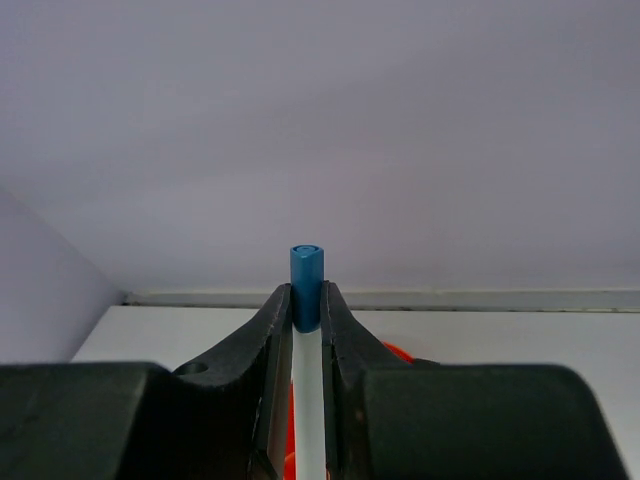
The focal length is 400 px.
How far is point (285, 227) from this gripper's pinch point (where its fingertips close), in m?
0.369

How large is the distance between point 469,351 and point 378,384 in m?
0.448

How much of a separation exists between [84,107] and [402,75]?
0.356m

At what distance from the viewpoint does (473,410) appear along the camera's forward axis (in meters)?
0.031

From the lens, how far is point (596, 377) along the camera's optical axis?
14.58 inches

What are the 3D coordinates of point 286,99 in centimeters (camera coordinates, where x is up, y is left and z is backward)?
(13.4, 3.3, -37.0)

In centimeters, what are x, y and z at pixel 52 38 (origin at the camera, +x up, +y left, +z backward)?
(20.2, 26.6, -38.5)

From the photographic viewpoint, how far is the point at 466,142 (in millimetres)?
358

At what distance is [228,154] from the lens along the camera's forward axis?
1.447 feet

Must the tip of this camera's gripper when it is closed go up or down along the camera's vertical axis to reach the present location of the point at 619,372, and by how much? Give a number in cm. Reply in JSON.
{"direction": "down", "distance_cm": 10.2}

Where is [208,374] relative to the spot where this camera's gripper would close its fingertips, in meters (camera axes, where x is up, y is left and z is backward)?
(-0.004, 0.015, 0.080)

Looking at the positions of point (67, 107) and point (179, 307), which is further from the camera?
point (179, 307)

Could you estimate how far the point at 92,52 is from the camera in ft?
1.262

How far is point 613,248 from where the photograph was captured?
1.303 feet

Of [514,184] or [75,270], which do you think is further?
[75,270]

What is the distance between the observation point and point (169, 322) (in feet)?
2.231

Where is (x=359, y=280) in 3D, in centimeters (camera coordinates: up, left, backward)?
(-5.3, -5.2, -55.6)

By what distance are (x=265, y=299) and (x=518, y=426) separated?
2.051 feet

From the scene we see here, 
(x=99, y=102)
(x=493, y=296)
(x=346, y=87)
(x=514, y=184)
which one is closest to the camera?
(x=346, y=87)

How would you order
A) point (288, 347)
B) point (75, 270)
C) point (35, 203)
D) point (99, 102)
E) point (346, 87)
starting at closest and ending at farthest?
point (288, 347) → point (346, 87) → point (99, 102) → point (35, 203) → point (75, 270)

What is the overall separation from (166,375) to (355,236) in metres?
0.457

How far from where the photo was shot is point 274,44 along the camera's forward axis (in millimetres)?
333

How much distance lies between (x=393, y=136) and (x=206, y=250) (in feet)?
1.157

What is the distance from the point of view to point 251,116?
1.296 ft

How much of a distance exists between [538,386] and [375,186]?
15.77 inches

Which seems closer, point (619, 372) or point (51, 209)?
point (619, 372)

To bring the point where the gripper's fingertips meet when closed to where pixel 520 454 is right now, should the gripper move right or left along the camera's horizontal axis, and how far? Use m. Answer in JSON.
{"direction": "right", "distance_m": 0.020}
